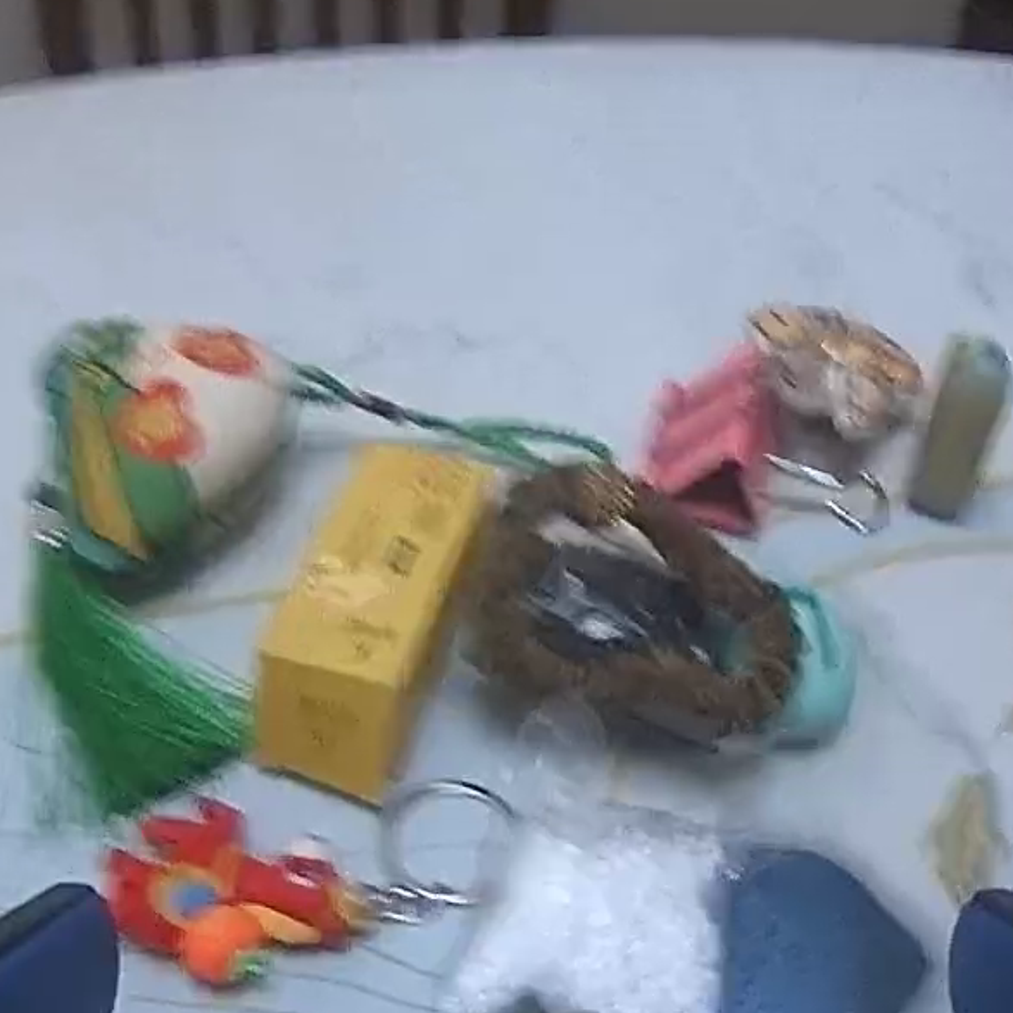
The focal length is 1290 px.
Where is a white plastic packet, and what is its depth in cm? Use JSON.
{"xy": [597, 943], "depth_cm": 22.5}
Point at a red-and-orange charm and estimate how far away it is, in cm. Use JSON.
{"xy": [226, 899], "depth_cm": 23.6}
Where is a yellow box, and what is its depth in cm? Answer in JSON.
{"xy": [373, 615], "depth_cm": 26.1}
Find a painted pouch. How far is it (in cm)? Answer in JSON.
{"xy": [175, 434], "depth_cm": 28.6}
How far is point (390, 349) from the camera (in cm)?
37.3
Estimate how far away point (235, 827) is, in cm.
25.0
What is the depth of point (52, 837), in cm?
25.3
